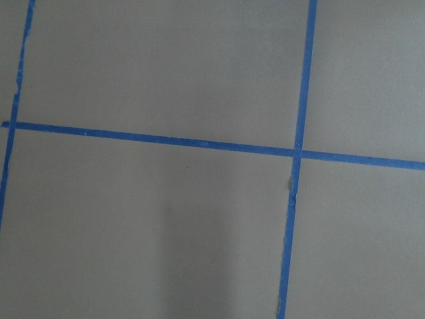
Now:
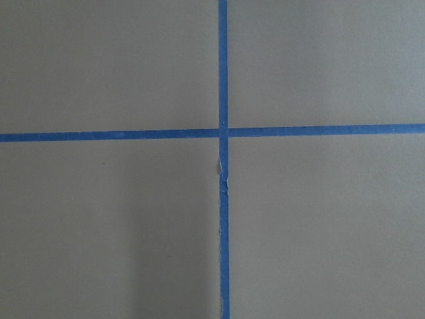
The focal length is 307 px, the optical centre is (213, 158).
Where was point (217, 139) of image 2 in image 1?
[291, 158]
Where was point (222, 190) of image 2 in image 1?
[290, 203]
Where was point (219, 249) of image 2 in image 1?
[282, 255]
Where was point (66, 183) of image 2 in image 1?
[151, 180]
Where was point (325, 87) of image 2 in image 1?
[393, 124]
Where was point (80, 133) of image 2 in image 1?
[169, 138]
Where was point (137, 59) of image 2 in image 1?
[227, 79]
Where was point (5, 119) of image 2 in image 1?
[104, 117]
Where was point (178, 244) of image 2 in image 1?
[246, 247]
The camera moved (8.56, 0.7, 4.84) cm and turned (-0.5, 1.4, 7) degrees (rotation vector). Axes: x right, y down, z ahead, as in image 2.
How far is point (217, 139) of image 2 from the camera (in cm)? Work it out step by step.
In image 1: (291, 158)
Lens distortion: small
Without the rotation = (291, 158) rotated by (0.5, -1.4, -7) degrees = (282, 146)
Parallax in x = 282 - 217 = 65 px
Pixels from centre = 282 - 213 = 69 px
Depth = (focal length * move right - pixels from centre * move ahead) / parallax = (307 * 8.56 - 69 * 4.84) / 65 = (2627.92 - 333.96) / 65 = 2293.96 / 65 = 35.3 cm
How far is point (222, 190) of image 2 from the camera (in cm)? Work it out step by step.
In image 1: (290, 203)
Lens distortion: small
Without the rotation = (290, 203) rotated by (0.5, -1.4, -7) degrees = (287, 191)
Parallax in x = 287 - 222 = 65 px
Pixels from centre = 287 - 213 = 74 px
Depth = (focal length * move right - pixels from centre * move ahead) / parallax = (307 * 8.56 - 74 * 4.84) / 65 = (2627.92 - 358.16) / 65 = 2269.76 / 65 = 34.9 cm
